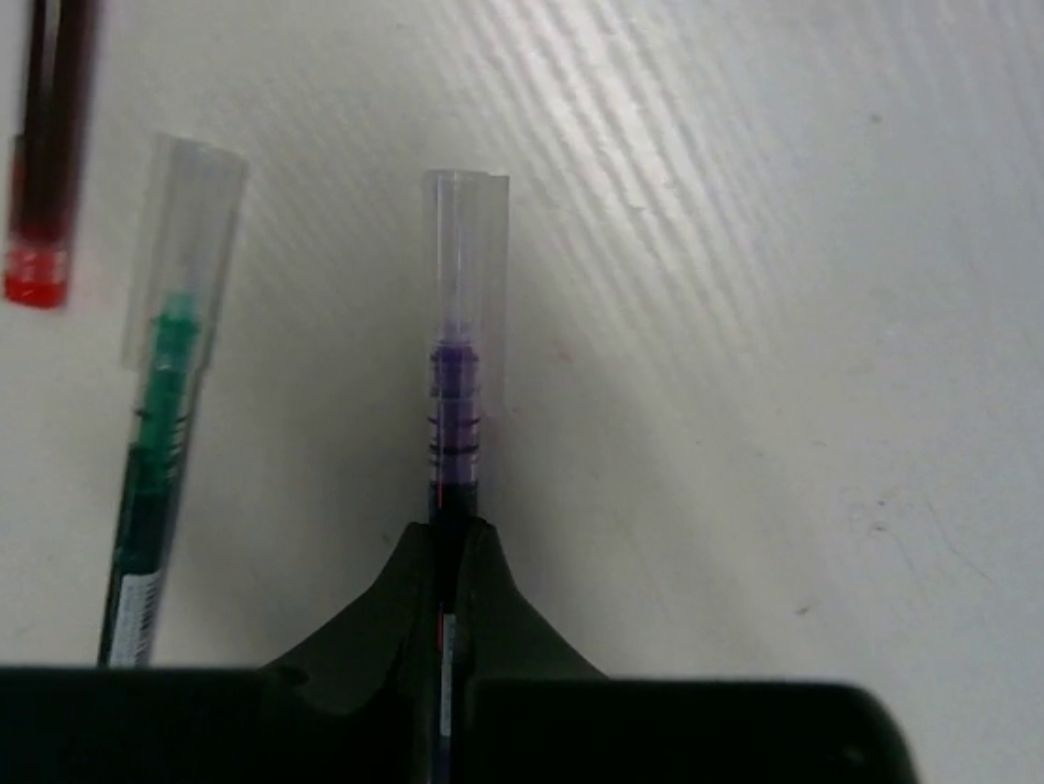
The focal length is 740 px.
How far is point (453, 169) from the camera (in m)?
0.129
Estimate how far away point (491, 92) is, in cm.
12.5
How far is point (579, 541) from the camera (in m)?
0.152
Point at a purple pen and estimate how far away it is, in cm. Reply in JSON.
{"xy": [463, 201], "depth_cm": 13.1}
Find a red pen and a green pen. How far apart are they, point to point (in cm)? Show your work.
Red pen: at (47, 148), depth ≈ 12.6 cm
Green pen: at (197, 182), depth ≈ 13.0 cm
Difference across the image ≈ 2.5 cm
Depth difference = 13.0 - 12.6 = 0.4 cm
Straight-line distance = √(difference across the image² + depth difference²) = √(2.5² + 0.4²) = 2.5 cm
